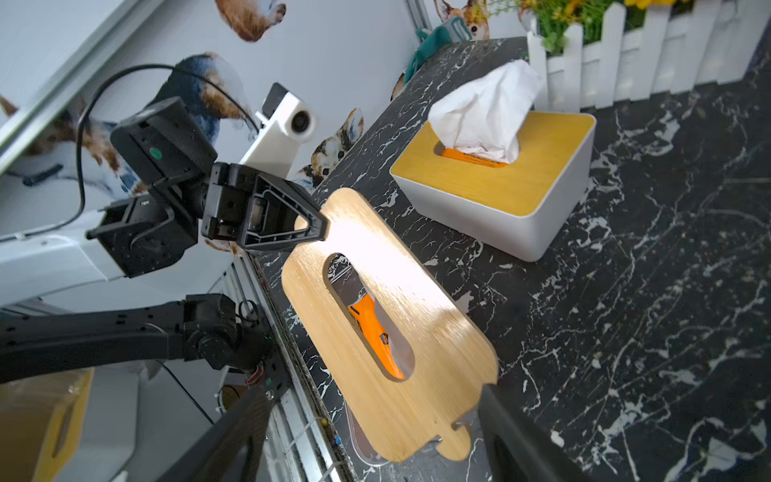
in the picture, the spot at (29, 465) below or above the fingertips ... below
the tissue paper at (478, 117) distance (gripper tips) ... 30.5 cm
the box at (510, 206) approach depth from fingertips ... 19.7 cm
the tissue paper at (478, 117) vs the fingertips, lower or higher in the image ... higher
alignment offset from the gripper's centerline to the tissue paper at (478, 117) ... right 11.5 cm and up 7.1 cm
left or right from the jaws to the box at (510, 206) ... right
